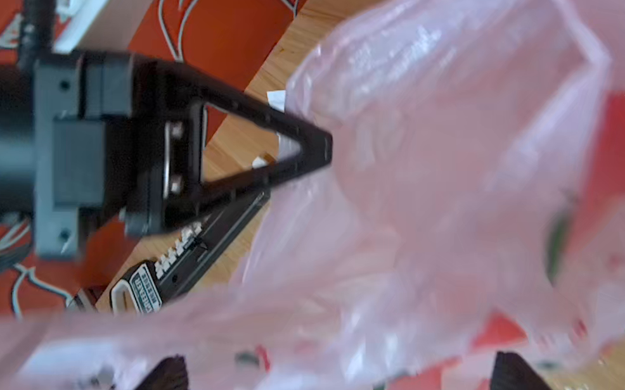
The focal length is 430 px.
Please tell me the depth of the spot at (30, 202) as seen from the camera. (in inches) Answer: It's 6.8 inches away.
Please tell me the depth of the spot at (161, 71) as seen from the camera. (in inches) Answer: It's 6.9 inches away.
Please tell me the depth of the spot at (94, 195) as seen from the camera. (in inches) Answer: It's 6.1 inches away.
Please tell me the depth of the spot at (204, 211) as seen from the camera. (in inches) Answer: It's 7.6 inches away.
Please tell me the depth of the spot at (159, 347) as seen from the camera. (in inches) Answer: It's 7.3 inches away.
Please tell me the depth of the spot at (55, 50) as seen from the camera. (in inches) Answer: It's 6.6 inches away.
